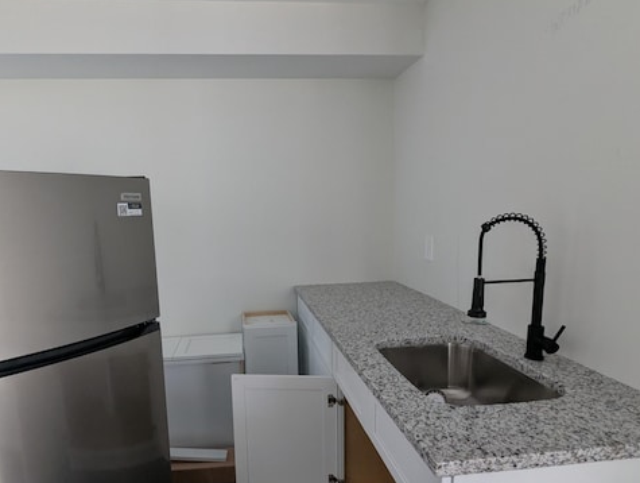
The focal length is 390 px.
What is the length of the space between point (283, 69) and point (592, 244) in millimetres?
1748

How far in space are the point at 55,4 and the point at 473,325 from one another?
2.35 meters

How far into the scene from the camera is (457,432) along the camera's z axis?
835 millimetres

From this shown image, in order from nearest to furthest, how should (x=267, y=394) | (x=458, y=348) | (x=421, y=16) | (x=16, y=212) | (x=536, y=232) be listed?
(x=16, y=212) → (x=536, y=232) → (x=458, y=348) → (x=267, y=394) → (x=421, y=16)

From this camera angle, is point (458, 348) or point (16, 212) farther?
point (458, 348)

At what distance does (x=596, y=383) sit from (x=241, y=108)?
2124 mm

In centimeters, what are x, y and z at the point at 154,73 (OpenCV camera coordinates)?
(-94, -93, 218)

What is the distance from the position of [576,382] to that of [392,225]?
1.62 metres

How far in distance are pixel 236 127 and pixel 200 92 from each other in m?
0.29

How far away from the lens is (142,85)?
2.27 metres

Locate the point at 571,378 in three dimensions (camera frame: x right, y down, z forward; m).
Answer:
(0.68, 0.38, 1.13)

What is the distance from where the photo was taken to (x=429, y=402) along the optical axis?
968 mm

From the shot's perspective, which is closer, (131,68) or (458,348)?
(458,348)

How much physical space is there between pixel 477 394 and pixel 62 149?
243 cm

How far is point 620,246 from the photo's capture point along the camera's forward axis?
111 cm

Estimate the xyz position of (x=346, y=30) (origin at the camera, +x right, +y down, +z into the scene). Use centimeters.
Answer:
(12, -106, 211)

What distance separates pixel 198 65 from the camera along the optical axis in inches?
83.2

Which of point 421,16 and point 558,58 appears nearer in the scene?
point 558,58

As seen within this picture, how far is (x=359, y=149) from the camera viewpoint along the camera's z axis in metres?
2.58

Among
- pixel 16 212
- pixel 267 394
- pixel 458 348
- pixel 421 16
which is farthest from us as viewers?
pixel 421 16

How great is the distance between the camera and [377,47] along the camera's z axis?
213 centimetres

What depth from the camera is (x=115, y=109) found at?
224cm

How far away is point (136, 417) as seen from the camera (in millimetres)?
1296
